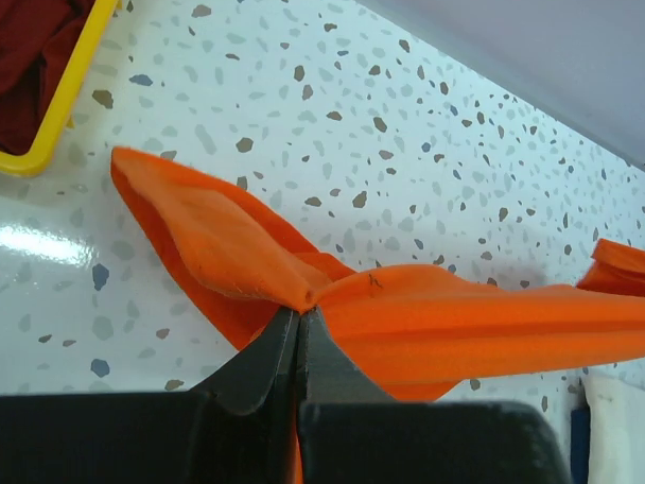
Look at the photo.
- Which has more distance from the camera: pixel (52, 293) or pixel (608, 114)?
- Pixel (608, 114)
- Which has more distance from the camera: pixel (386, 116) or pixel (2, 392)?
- Pixel (386, 116)
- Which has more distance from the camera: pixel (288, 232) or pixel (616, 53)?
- Pixel (616, 53)
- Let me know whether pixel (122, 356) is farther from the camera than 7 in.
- Yes
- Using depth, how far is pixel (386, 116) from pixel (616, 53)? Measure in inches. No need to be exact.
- 14 in
